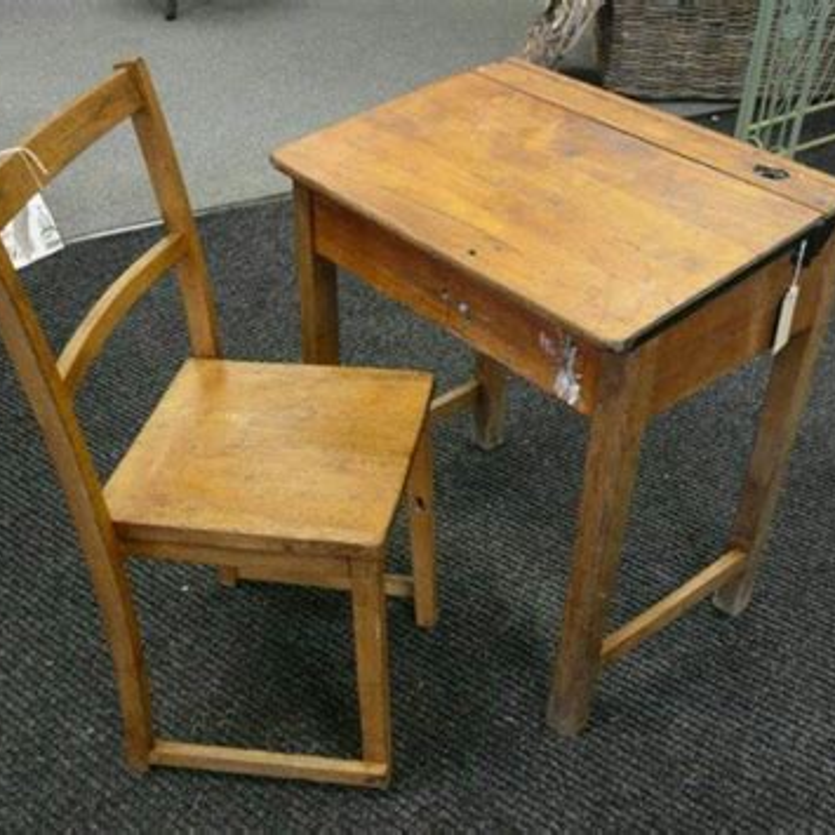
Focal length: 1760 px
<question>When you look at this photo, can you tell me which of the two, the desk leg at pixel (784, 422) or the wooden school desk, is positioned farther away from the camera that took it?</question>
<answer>The desk leg</answer>
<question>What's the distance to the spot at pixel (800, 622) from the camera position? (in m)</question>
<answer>2.39 m</answer>
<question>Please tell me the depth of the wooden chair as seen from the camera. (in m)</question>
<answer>2.04 m</answer>
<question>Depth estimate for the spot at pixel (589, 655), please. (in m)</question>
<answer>2.12 m</answer>
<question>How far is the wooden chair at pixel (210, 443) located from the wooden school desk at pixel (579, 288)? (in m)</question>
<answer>0.48 m</answer>
